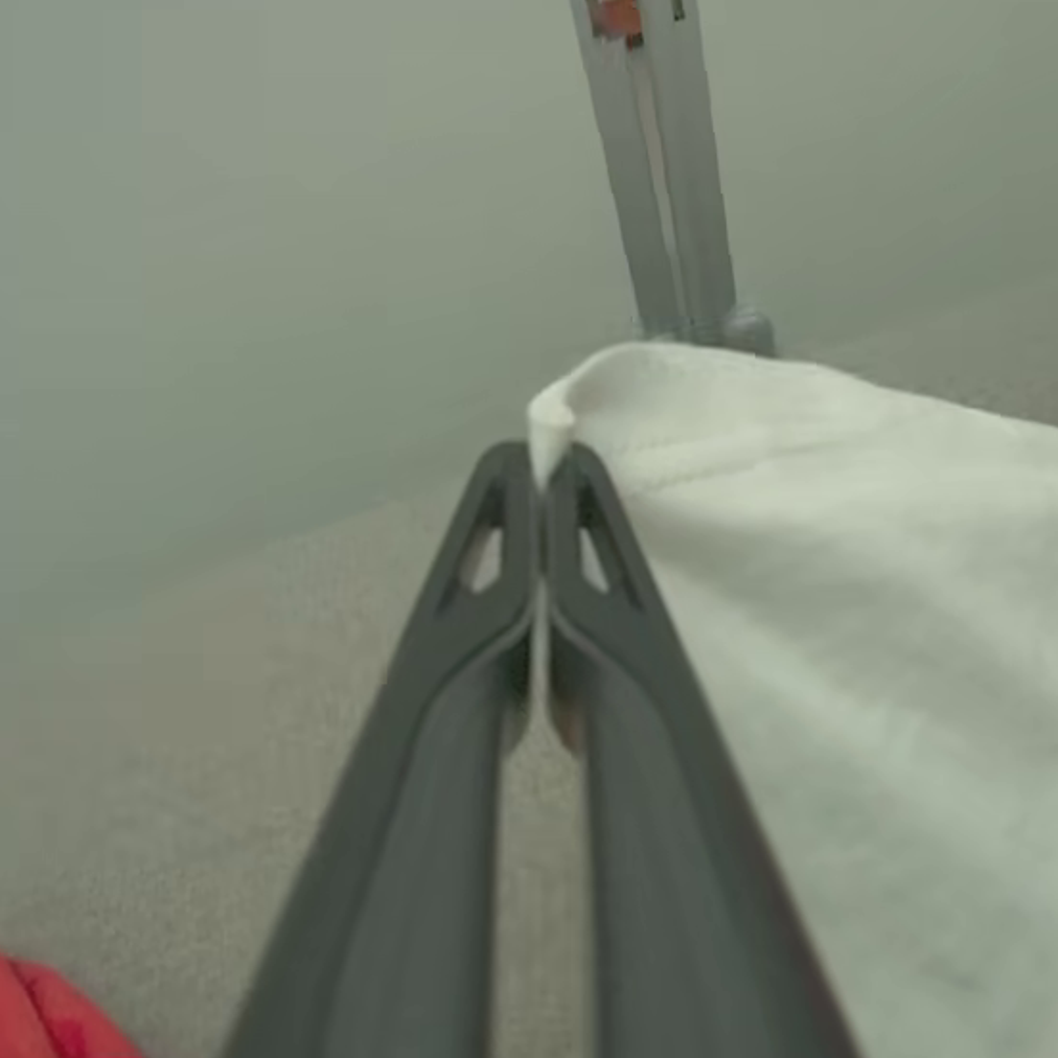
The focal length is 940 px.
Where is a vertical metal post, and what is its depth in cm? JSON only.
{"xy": [646, 54], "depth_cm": 63.3}
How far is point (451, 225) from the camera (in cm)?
66.0
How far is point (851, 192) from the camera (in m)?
0.707
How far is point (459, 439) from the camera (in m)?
0.743
